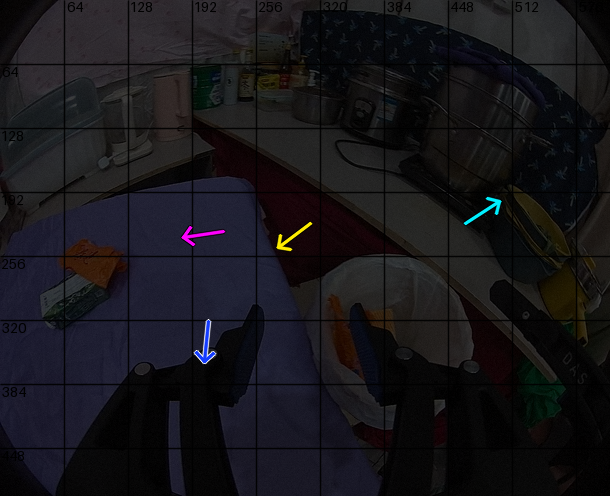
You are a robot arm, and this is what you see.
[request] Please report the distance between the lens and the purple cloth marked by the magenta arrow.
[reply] approximately 35.2 centimetres
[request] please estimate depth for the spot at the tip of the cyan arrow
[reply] approximately 40.7 centimetres
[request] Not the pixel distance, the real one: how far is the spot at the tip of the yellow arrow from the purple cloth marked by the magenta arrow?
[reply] approximately 49.8 centimetres
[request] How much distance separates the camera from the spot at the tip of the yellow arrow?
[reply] approximately 83.8 centimetres
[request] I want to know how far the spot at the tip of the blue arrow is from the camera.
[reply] approximately 6.9 centimetres
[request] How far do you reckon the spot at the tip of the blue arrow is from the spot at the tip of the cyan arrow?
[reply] approximately 61.6 centimetres
